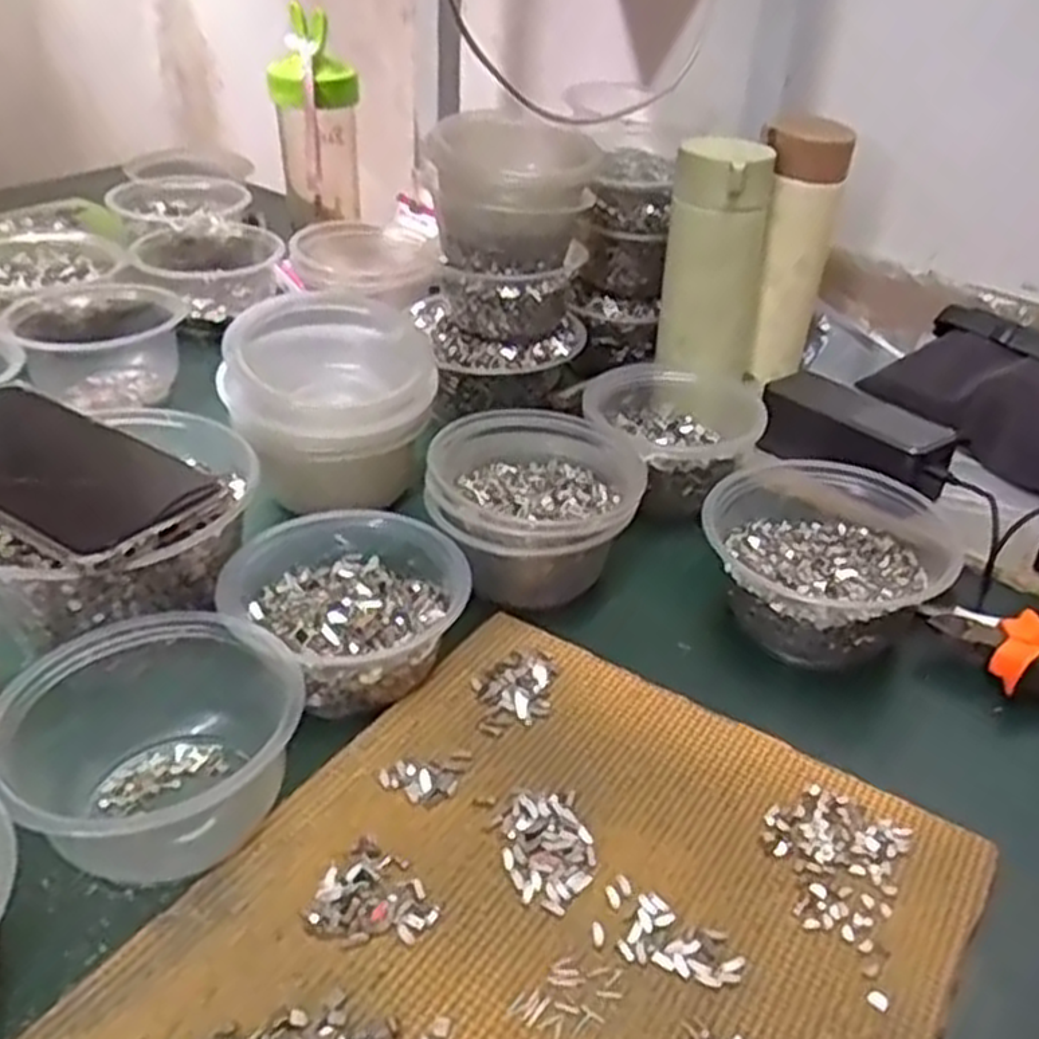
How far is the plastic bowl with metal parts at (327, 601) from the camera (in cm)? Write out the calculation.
Endpoints: (214, 595), (471, 595)
Physical size ≈ 12.8 cm
Size in the image = 471 − 214 = 257 px
Focal length ≈ 970 px
Depth = focal length × physical size ÷ size in the image = 970 × 12.8 ÷ 257 = 48.3 cm
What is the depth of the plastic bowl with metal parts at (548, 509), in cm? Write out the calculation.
Endpoints: (423, 489), (645, 489)
Physical size ≈ 12.6 cm
Size in the image = 645 − 423 = 222 px
Depth = focal length × physical size ÷ size in the image = 970 × 12.6 ÷ 222 = 55.1 cm
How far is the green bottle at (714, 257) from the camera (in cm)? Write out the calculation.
Endpoints: (730, 136), (700, 373)
Physical size ≈ 16.5 cm
Size in the image = √((730 − 700)² + (373 − 136)²) = 239 px
Depth = focal length × physical size ÷ size in the image = 970 × 16.5 ÷ 239 = 67.0 cm
